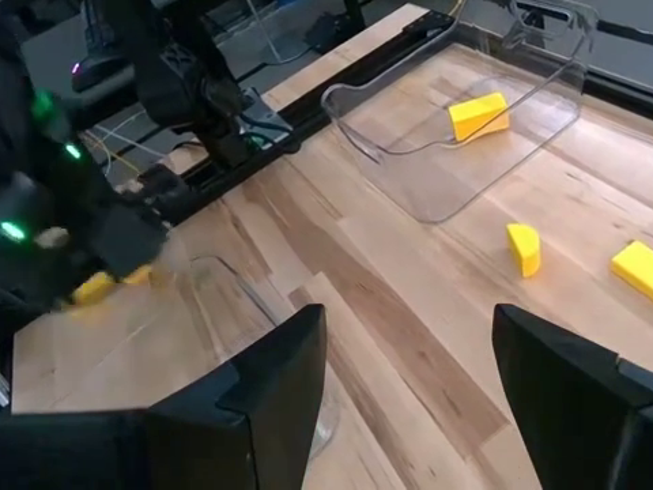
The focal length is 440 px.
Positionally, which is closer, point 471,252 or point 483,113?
point 471,252

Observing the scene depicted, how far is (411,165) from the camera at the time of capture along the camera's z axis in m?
0.518

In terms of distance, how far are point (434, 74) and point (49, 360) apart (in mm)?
616

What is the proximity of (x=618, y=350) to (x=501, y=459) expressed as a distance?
0.394 ft

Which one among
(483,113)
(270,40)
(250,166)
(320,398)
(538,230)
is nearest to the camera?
(320,398)

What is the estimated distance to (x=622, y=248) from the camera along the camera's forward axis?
35.4 cm

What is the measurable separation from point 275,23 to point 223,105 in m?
3.081

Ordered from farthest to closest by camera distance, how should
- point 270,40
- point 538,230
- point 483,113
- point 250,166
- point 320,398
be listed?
point 270,40, point 250,166, point 483,113, point 538,230, point 320,398

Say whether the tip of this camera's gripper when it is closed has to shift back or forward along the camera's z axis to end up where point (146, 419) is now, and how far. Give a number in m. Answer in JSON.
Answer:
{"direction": "back", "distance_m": 0.069}

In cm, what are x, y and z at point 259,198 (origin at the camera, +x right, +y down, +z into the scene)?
(-8.7, -6.2, 59.5)

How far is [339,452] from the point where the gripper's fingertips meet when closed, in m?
0.281

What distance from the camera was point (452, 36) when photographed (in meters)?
0.643

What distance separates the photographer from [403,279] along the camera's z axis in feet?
1.392

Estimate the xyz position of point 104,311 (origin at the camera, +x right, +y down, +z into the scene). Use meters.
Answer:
(-0.272, 0.081, 0.572)

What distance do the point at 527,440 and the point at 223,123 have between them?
558 mm

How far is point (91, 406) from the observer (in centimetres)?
48.1

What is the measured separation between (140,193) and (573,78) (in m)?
0.499

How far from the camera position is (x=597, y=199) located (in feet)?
1.285

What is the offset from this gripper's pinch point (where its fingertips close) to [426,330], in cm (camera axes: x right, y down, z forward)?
(6.6, 5.6, 27.4)

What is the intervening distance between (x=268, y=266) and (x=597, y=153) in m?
0.371

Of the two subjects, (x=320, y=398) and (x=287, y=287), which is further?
(x=287, y=287)

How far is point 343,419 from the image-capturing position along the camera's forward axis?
362 mm

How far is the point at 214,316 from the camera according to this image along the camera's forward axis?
492mm

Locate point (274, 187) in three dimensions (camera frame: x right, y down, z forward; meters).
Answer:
(-0.068, -0.077, 0.597)

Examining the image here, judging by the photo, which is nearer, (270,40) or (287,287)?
(287,287)

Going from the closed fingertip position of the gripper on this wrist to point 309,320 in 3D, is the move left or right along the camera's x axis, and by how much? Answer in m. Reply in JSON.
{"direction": "left", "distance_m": 0.025}

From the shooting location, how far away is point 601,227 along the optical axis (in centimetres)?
37.3
